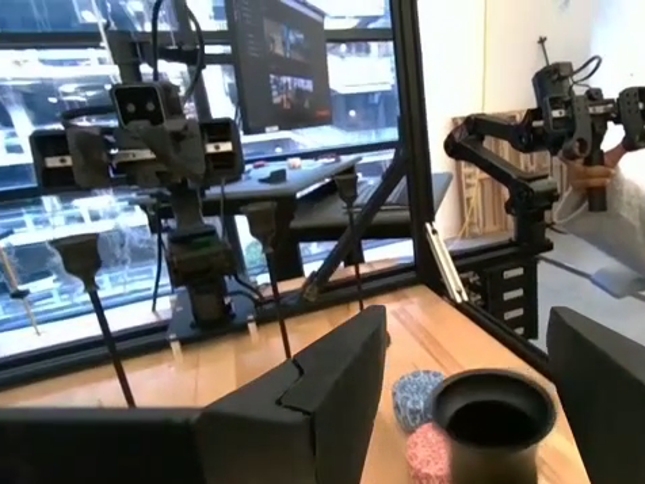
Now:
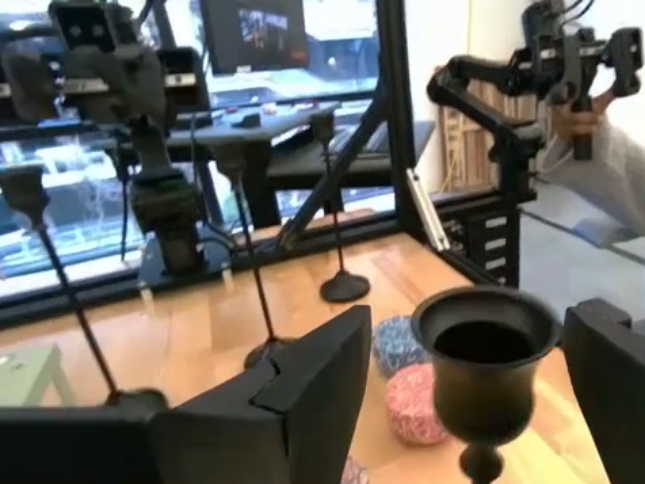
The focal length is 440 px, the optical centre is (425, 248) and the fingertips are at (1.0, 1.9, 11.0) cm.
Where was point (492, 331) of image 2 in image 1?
[504, 410]
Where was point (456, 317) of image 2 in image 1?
[469, 396]
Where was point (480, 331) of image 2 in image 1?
[494, 410]
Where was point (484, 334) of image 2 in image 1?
[497, 412]
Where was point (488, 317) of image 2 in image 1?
[501, 398]
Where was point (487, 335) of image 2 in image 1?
[500, 413]
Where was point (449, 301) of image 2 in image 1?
[463, 381]
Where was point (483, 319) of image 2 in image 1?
[496, 399]
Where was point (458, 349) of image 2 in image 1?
[470, 430]
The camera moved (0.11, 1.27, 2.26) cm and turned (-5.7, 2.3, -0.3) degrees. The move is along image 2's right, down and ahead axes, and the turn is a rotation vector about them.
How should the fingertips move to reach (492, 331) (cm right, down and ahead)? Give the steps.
In image 1: (504, 410)
Lens distortion: small
Without the rotation = (504, 410) rotated by (5.7, -2.3, 0.3) degrees = (483, 361)
Disparity in y = 361 - 331 = 30 px
Pixels from centre = 361 - 248 = 113 px
Depth = (focal length · move down - pixels from centre · move ahead) / disparity = (440 · 1.27 - 113 · 2.26) / 30 = (558.8 - 255.38) / 30 = 303.42 / 30 = 10.1 cm
Right of the camera = (x - centre x) · depth / focal length = (492 - 425) · 10.1 / 440 = 1.5 cm
Down from the camera = (y - centre y) · depth / focal length = (331 - 248) · 10.1 / 440 = 1.9 cm
Offset = (right, down, depth) - fingertips = (1.5, 1.9, 10.1) - (1.0, 1.9, 11.0) = (0.5, 0.0, -0.9) cm
Would closing now pinch that exact spot? yes
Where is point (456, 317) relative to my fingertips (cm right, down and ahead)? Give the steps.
In image 1: (469, 396)
Lens distortion: small
Without the rotation = (469, 396) rotated by (5.7, -2.3, 0.3) degrees = (450, 348)
Disparity in y = 348 - 317 = 31 px
Pixels from centre = 348 - 248 = 100 px
Depth = (focal length · move down - pixels from centre · move ahead) / disparity = (440 · 1.27 - 100 · 2.26) / 31 = (558.8 - 226) / 31 = 332.8 / 31 = 10.7 cm
Right of the camera = (x - centre x) · depth / focal length = (456 - 425) · 10.7 / 440 = 0.8 cm
Down from the camera = (y - centre y) · depth / focal length = (317 - 248) · 10.7 / 440 = 1.7 cm
Offset = (right, down, depth) - fingertips = (0.8, 1.7, 10.7) - (1.0, 1.9, 11.0) = (-0.2, -0.2, -0.3) cm
Would closing now pinch that exact spot? yes
